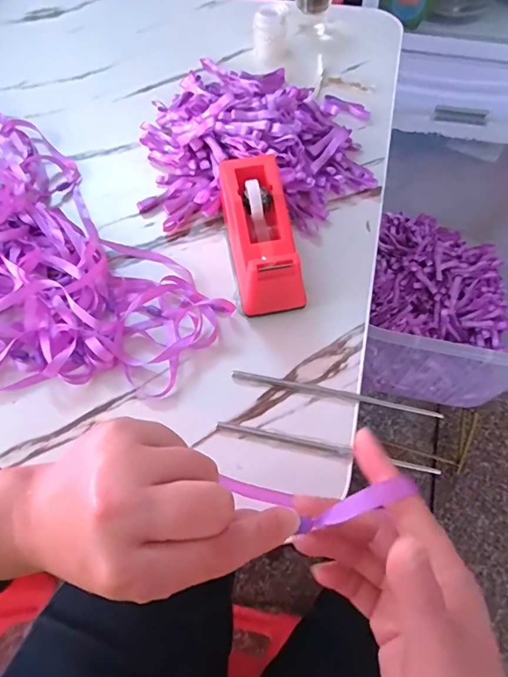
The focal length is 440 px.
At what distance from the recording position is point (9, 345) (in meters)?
0.398

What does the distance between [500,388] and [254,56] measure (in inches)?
25.08

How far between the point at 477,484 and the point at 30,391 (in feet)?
3.436

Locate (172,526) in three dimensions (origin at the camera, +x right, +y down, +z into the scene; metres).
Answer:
(-0.030, 0.070, 0.163)

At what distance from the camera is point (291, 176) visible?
1.555 feet

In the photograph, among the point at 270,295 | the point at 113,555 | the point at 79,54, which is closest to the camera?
the point at 113,555

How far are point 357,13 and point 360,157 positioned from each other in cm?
33.5

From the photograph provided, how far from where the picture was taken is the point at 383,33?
0.671 metres

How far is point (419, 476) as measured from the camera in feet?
3.515

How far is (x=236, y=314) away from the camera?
42.3cm

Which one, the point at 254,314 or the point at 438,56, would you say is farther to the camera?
the point at 438,56

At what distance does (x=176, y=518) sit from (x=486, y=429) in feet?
3.847

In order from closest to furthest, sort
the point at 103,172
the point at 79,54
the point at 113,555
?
the point at 113,555 < the point at 103,172 < the point at 79,54

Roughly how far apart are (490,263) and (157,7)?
2.499 ft

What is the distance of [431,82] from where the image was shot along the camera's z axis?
1.437 meters

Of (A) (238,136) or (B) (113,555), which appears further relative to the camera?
(A) (238,136)

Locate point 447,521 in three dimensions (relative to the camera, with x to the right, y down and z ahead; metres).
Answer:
(0.445, 0.421, 1.004)

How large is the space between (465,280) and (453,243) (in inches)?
3.97

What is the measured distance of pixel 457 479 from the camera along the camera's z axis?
1.053 metres

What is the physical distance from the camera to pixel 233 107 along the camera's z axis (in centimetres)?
49.6

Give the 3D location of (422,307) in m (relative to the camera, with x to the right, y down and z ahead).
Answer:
(0.316, -0.058, 0.821)

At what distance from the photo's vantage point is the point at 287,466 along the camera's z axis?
0.351m

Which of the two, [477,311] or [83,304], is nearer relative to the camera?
[83,304]
